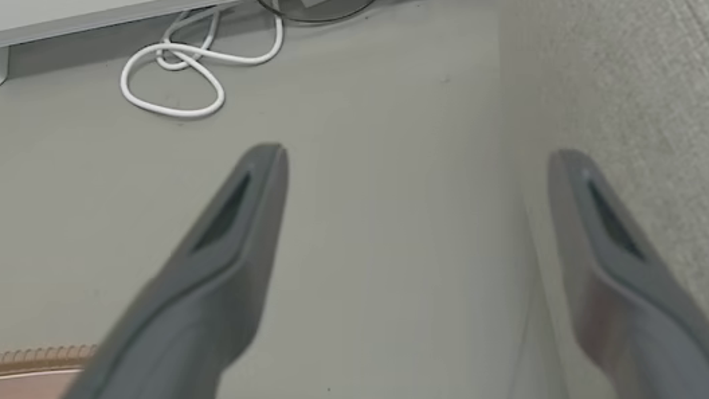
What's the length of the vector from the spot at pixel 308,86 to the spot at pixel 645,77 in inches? 21.3 inches
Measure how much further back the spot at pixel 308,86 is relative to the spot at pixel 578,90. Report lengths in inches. 18.5 inches
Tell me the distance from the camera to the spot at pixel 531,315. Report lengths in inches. 19.8 inches
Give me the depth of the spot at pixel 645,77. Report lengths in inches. 7.8 inches
